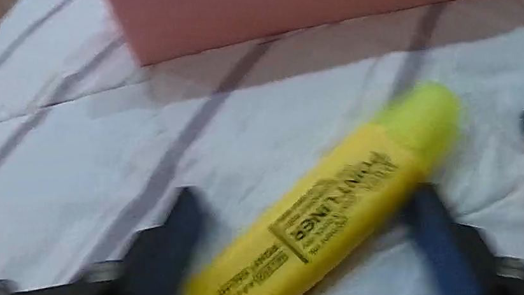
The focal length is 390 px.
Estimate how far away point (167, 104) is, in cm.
14.4
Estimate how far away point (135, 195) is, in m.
0.119
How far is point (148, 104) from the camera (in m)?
0.145
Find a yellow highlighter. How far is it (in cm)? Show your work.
Position in the image: (368, 176)
Edges: (301, 178), (360, 243)
Size in the image = √((360 − 301)² + (243 − 178)²) = 88 px
Physical size ≈ 2.4 cm
Distance = focal length × physical size / size in the image = 390 × 2.4 / 88 = 10.6 cm
